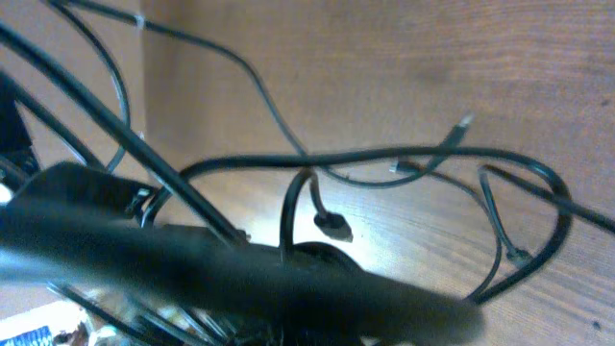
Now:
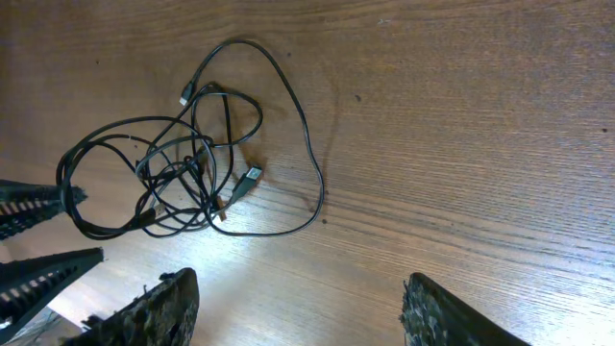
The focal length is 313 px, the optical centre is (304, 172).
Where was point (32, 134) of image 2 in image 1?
[201, 127]
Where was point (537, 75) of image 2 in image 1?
out of view
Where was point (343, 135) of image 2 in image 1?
out of view
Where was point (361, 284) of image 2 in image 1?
out of view
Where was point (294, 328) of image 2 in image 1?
out of view
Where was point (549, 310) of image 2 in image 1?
out of view
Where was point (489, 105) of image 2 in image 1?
out of view
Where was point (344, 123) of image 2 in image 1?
out of view
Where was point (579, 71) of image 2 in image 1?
out of view
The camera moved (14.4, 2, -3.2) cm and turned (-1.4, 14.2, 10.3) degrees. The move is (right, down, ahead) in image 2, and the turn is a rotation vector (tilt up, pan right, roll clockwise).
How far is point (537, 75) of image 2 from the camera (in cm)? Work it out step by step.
Same point in image 1: out of view, so can't triangulate
Estimated depth ≈ 19.2 cm
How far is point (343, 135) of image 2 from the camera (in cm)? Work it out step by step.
Same point in image 1: out of view, so can't triangulate
Estimated depth ≈ 26.5 cm
